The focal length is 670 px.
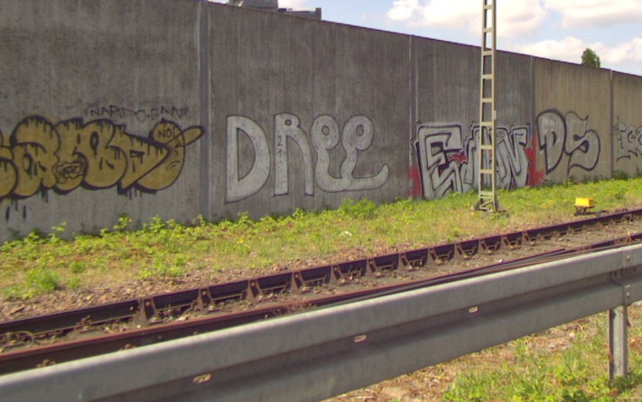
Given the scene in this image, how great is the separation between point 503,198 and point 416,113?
322 cm

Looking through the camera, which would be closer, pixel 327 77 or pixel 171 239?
pixel 171 239

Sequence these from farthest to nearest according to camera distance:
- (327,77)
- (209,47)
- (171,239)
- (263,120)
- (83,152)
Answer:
(327,77), (263,120), (209,47), (83,152), (171,239)

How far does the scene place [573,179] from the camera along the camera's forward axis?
22.4 meters

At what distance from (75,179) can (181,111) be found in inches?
86.3

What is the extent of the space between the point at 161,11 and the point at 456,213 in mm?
7428

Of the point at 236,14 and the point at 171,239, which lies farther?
the point at 236,14

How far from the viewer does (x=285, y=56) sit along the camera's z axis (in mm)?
13654

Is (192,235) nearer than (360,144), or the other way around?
(192,235)

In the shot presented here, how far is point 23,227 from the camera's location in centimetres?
1050

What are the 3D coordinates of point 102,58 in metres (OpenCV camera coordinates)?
(-3.62, -2.28, 11.11)

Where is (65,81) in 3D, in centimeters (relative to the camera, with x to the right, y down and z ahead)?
(-406, -184, 1075)

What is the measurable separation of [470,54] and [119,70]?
10189mm

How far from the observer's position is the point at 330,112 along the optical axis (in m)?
14.6

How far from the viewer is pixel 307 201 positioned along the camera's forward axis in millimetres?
14264

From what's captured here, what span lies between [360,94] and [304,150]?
6.84 feet

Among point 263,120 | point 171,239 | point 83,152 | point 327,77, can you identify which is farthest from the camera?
point 327,77

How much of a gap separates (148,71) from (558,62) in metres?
14.7

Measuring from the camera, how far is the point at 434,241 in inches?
431

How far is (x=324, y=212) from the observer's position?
1390 cm

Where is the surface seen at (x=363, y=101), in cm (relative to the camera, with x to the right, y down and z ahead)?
(99, -220, 1527)

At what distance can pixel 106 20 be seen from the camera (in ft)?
36.4

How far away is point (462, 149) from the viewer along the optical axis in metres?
17.9
